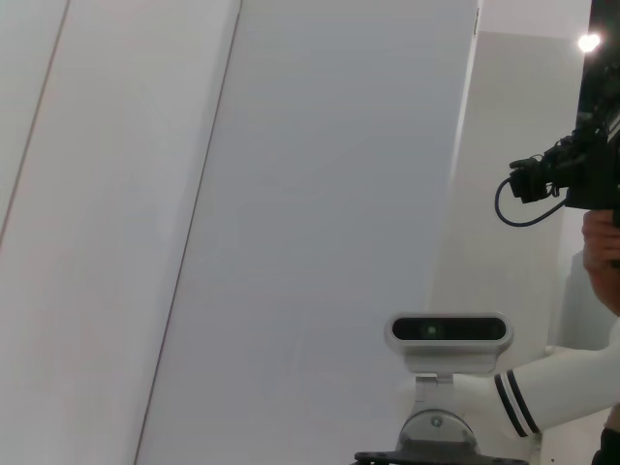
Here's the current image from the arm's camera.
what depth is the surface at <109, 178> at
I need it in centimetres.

72.3 centimetres

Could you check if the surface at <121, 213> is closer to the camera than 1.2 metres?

yes

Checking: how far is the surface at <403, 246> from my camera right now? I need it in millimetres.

872 millimetres

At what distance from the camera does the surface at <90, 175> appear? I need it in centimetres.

68.5 centimetres

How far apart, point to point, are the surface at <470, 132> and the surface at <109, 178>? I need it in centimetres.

153.9 centimetres

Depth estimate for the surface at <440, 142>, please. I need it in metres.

0.886 metres

